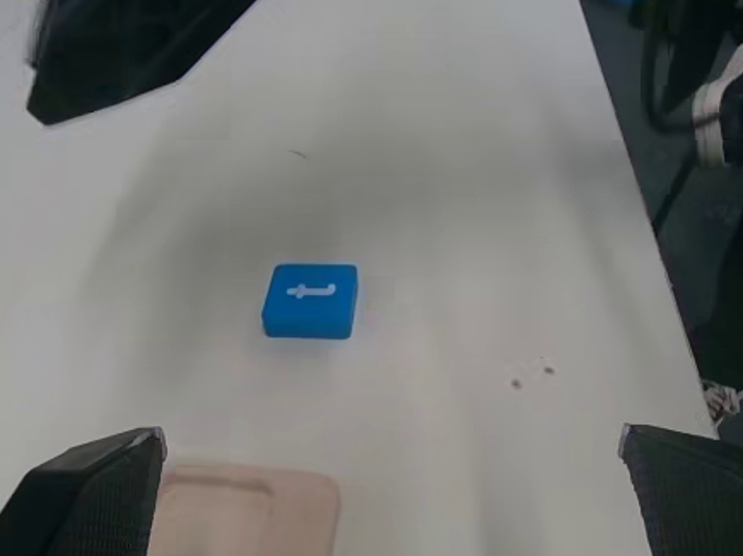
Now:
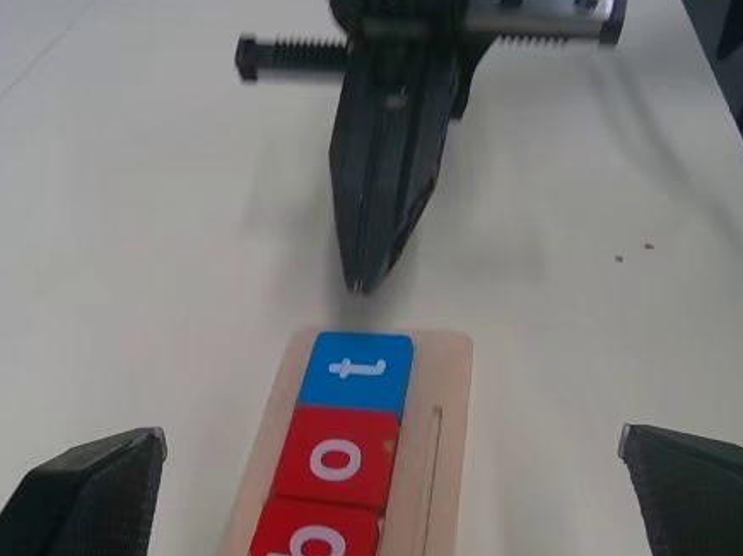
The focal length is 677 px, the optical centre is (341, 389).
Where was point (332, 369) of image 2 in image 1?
moved
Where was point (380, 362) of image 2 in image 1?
moved
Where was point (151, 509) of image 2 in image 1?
on the gripper
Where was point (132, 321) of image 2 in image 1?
out of view
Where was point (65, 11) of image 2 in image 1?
out of view
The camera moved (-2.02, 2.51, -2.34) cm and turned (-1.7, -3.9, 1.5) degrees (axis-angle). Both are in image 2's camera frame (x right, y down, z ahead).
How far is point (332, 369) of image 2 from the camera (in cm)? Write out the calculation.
Match in image 1: it moved, so can't triangulate
Estimated depth: about 20.1 cm
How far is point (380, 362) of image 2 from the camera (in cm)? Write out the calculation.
Match in image 1: it moved, so can't triangulate
Estimated depth: about 20.0 cm
